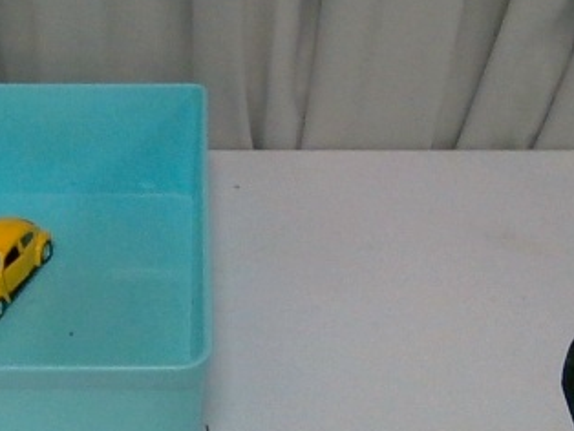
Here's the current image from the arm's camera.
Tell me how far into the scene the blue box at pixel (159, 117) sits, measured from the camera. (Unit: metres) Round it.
0.57 metres or so.

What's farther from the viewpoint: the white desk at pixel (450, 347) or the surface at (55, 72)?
It would be the surface at (55, 72).

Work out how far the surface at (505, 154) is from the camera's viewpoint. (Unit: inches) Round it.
28 inches.

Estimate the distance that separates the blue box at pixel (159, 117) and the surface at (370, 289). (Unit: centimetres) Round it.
21 centimetres

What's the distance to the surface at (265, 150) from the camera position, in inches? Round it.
Roughly 27 inches.

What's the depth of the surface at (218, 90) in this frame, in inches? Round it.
Roughly 25 inches.

